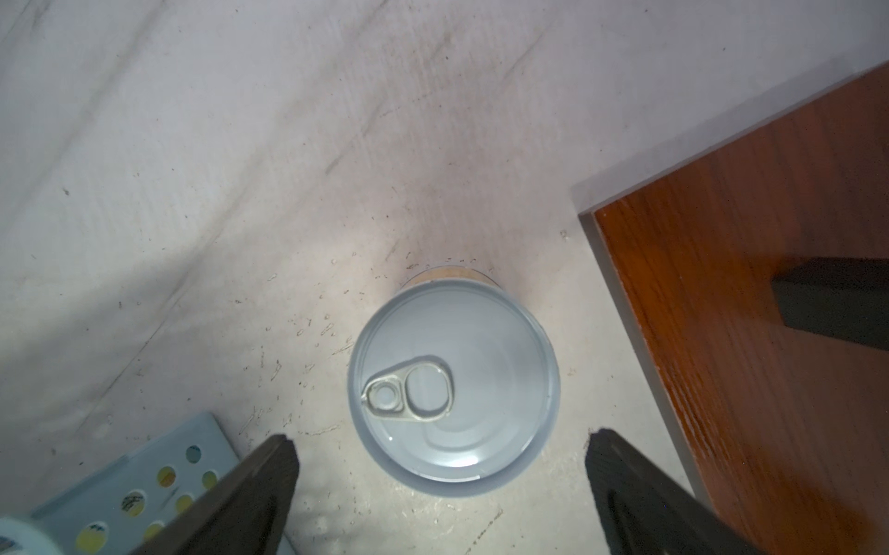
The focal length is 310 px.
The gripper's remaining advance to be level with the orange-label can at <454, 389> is 2 cm.
